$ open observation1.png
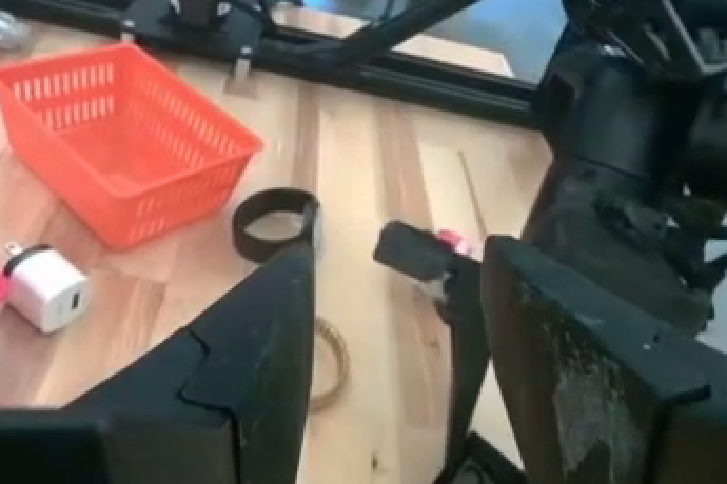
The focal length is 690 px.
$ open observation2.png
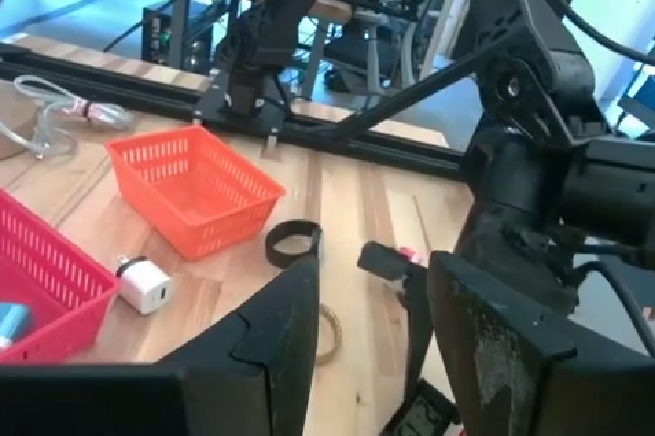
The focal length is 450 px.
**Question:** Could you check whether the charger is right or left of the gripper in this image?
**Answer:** left

